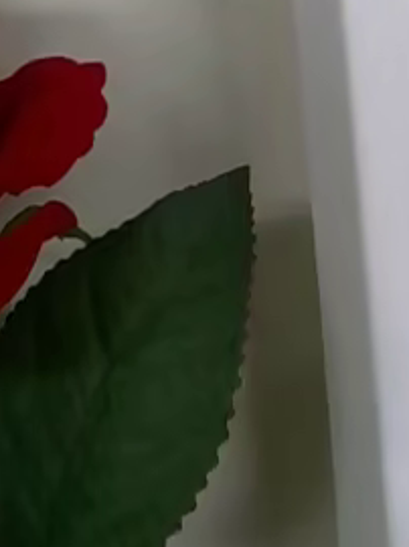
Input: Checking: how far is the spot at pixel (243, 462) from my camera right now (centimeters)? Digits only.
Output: 17.5
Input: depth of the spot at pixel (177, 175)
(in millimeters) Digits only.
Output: 161
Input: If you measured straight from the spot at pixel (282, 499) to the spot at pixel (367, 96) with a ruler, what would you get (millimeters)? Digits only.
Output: 84
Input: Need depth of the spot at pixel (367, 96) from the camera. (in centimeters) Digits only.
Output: 15.5
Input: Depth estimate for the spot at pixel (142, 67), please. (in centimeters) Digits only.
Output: 15.6
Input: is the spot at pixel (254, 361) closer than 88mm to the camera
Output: no
